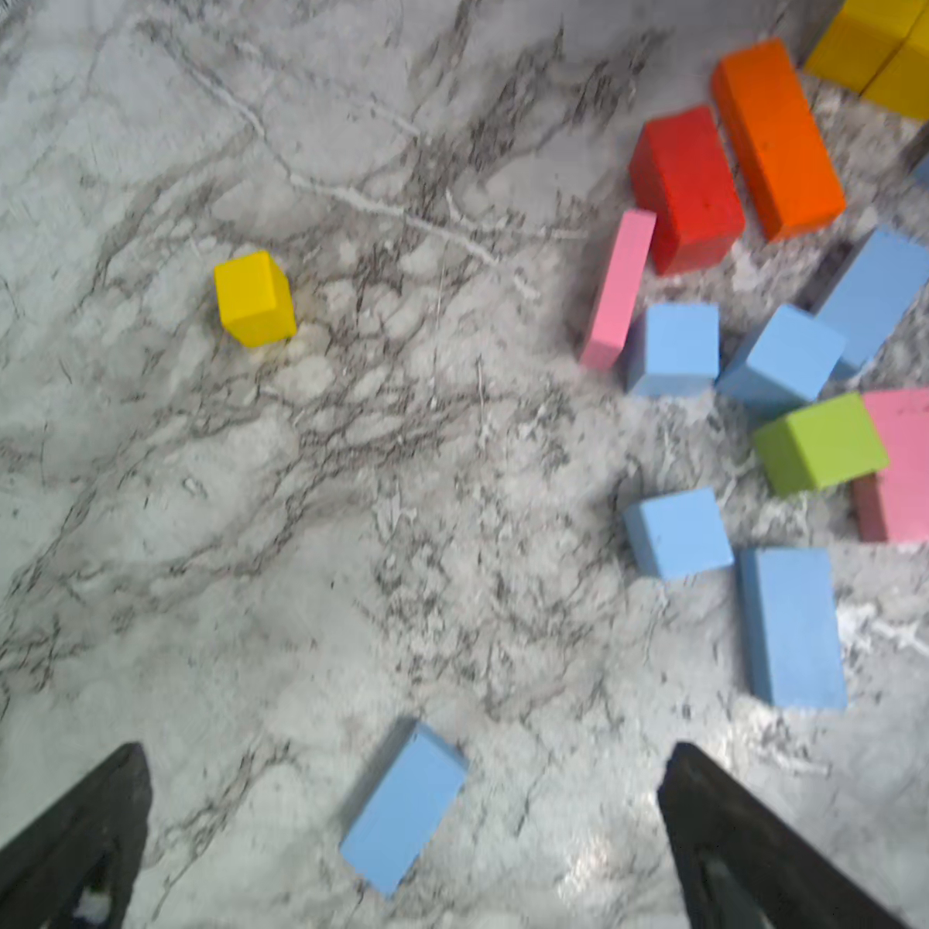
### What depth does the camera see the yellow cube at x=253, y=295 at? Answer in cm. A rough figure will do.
25 cm

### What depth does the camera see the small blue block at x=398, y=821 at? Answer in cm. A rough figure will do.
22 cm

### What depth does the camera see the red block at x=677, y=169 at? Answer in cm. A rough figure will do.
23 cm

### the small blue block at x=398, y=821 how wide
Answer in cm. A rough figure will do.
3 cm

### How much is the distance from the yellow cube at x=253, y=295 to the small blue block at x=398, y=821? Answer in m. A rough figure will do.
0.23 m

